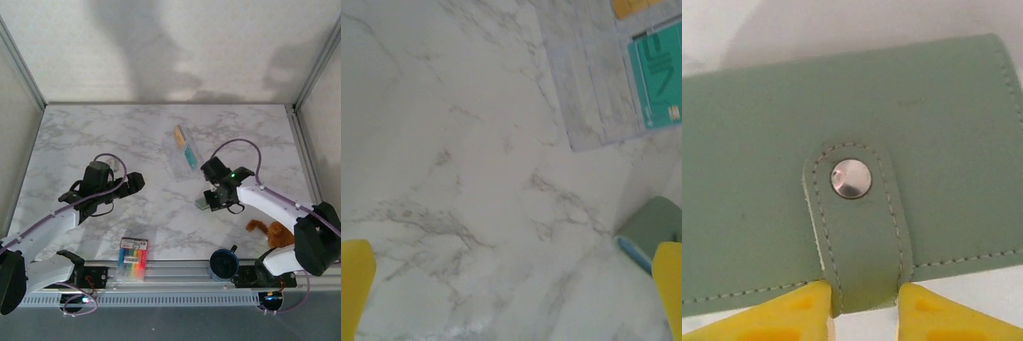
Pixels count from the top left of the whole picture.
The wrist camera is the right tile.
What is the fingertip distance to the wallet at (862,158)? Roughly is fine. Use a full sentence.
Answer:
The distance separating the wallet at (862,158) from the fingertips is 4 centimetres.
